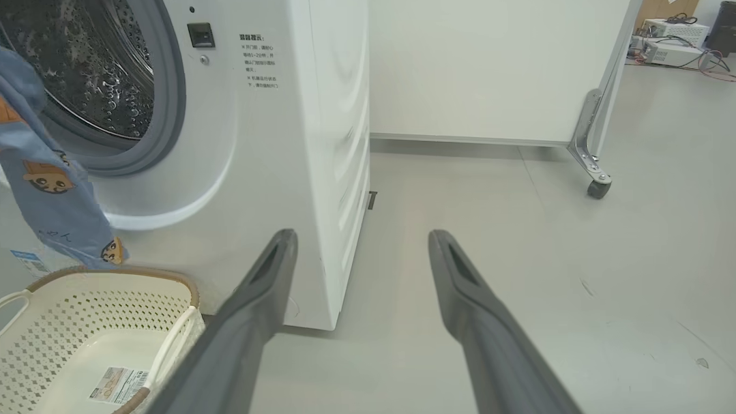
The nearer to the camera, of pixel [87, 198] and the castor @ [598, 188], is pixel [87, 198].
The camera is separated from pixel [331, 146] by 42 centimeters.
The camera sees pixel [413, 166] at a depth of 102 centimeters.
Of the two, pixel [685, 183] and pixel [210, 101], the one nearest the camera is pixel [210, 101].
